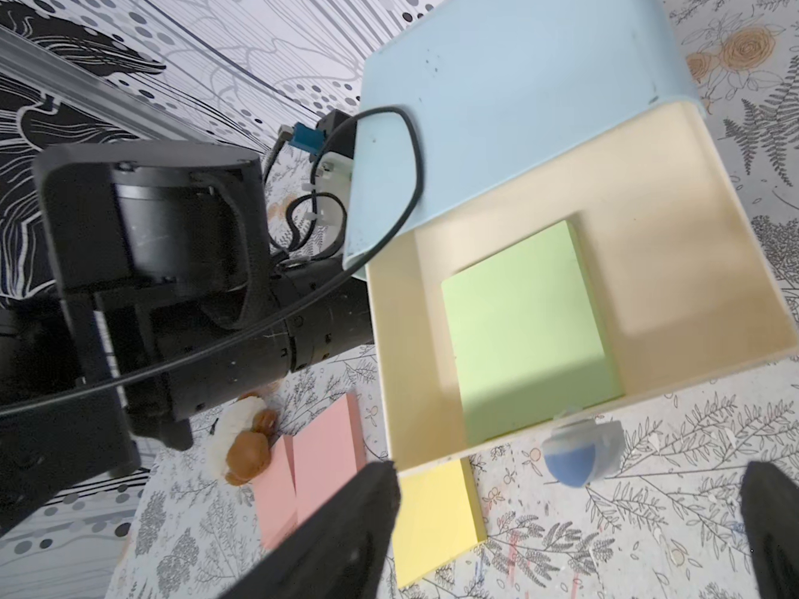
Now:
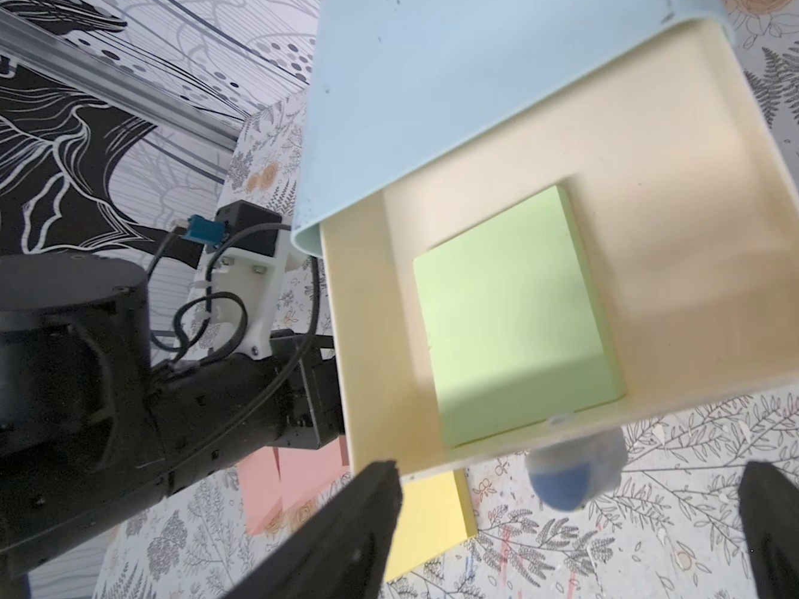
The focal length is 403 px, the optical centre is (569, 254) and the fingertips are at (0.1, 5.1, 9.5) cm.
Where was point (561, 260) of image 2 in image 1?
[568, 280]
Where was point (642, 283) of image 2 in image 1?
[636, 301]
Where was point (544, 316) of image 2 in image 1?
[553, 327]
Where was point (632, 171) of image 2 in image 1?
[628, 208]
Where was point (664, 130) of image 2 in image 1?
[654, 177]
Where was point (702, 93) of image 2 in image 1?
[683, 151]
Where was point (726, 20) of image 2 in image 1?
[699, 99]
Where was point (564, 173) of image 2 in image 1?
[572, 209]
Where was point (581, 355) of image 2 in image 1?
[585, 359]
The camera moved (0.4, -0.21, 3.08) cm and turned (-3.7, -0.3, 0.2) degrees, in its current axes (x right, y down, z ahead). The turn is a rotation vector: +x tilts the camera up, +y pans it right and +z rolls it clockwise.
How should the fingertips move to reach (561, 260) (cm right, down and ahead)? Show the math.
Match in image 1: (568, 280)
Lens distortion: small
Corrected for the turn = (568, 280) rotated by (3.7, 0.3, -0.2) degrees = (570, 254)
Parallax in x = 570 - 561 = 9 px, too small to triangulate
Estimated depth ≈ 15.1 cm
Right of the camera = (x - centre x) × depth / focal length = (561 - 569) × 15.1 / 403 = -0.3 cm
Down from the camera = (y - centre y) × depth / focal length = (260 - 254) × 15.1 / 403 = 0.2 cm
From the fingertips = (right, down, depth) - fingertips = (-0.3, 0.2, 15.1) - (0.1, 5.1, 9.5) = (-0.4, -4.9, 5.6) cm
Is that point where the fingertips would close? no
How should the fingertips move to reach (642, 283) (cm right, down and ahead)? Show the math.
Match in image 1: (636, 301)
Lens distortion: small
Corrected for the turn = (636, 301) rotated by (3.7, 0.3, -0.2) degrees = (638, 275)
Parallax in y = 275 - 283 = -8 px, too small to triangulate
Estimated depth ≈ 14.4 cm
Right of the camera = (x - centre x) × depth / focal length = (642 - 569) × 14.4 / 403 = 2.6 cm
Down from the camera = (y - centre y) × depth / focal length = (283 - 254) × 14.4 / 403 = 1.0 cm
From the fingertips = (right, down, depth) - fingertips = (2.6, 1.0, 14.4) - (0.1, 5.1, 9.5) = (2.5, -4.1, 4.9) cm
Is that point where the fingertips would close? no
